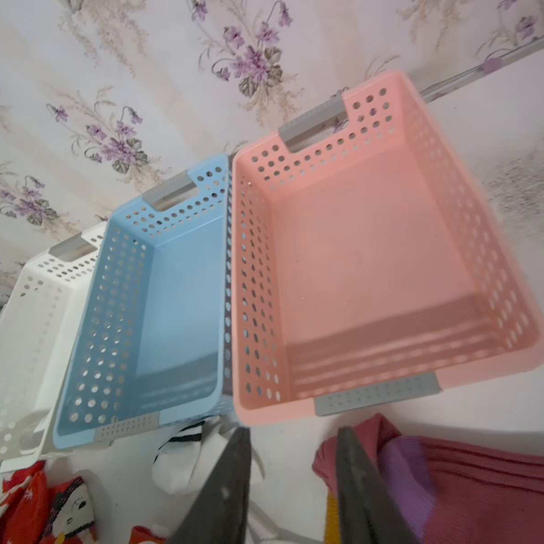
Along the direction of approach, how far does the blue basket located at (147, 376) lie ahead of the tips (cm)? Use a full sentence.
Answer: Depth-wise, along the approach, the blue basket located at (147, 376) lies in front of the fingers by 23.2 cm.
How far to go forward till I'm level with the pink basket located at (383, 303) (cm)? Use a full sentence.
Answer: To be level with the pink basket located at (383, 303), the gripper must still advance 19.3 cm.
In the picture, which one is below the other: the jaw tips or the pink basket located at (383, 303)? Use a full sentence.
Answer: In the picture, the jaw tips are below the pink basket located at (383, 303).
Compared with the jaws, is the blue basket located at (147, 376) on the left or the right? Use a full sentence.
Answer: With the gripper as reference, the blue basket located at (147, 376) sits to the left.
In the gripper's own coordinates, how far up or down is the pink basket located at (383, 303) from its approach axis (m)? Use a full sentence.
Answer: The gripper's vertical error to the pink basket located at (383, 303), expressed in its own frame, is 0.072 m down.
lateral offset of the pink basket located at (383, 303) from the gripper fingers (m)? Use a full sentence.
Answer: I need to move sideways to line up with the pink basket located at (383, 303), and the move is 0.091 m to the right.
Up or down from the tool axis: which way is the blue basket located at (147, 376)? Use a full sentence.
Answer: In the gripper frame, the vertical direction toward the blue basket located at (147, 376) is down.
